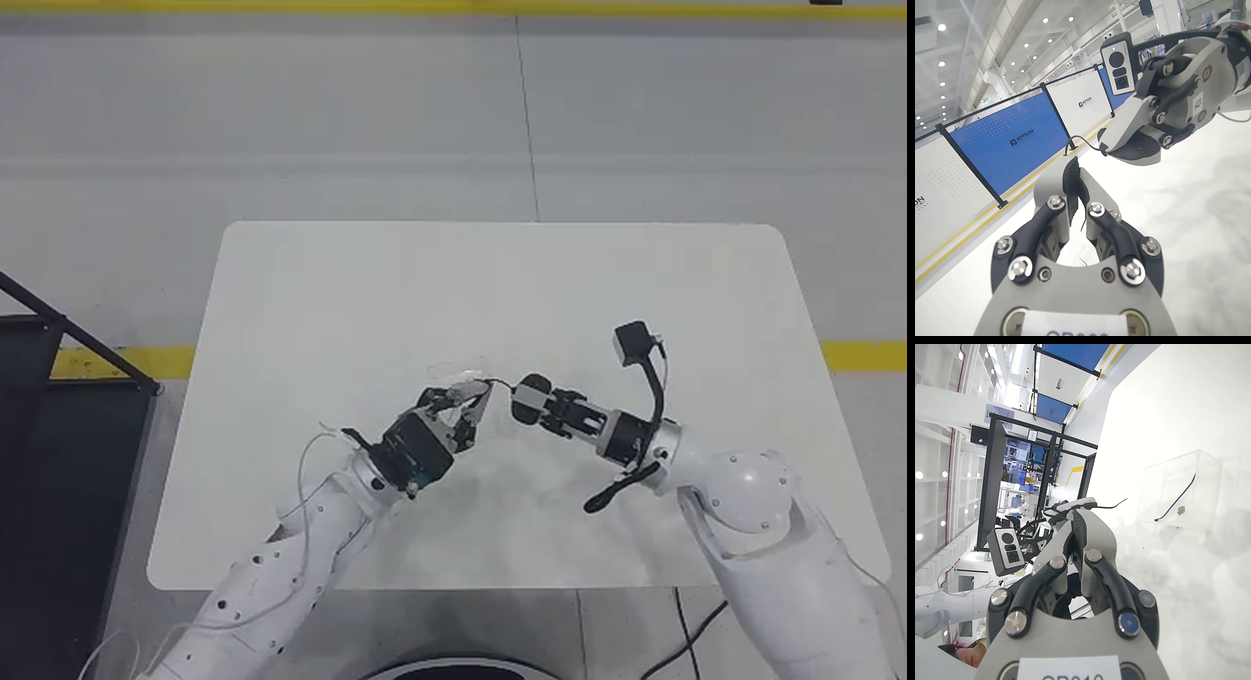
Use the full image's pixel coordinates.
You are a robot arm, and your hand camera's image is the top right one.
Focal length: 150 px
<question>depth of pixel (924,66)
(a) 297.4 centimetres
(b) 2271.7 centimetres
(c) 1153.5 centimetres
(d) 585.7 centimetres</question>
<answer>a</answer>
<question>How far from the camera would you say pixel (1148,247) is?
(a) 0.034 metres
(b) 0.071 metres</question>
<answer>b</answer>
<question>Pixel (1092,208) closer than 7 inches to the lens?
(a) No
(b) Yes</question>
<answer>b</answer>
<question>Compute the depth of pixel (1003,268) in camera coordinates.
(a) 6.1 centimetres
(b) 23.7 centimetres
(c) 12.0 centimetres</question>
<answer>a</answer>
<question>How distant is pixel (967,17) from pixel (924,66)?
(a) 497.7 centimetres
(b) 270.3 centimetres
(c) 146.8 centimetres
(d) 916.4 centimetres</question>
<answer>c</answer>
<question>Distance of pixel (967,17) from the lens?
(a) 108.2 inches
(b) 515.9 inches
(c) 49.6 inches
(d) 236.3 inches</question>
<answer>a</answer>
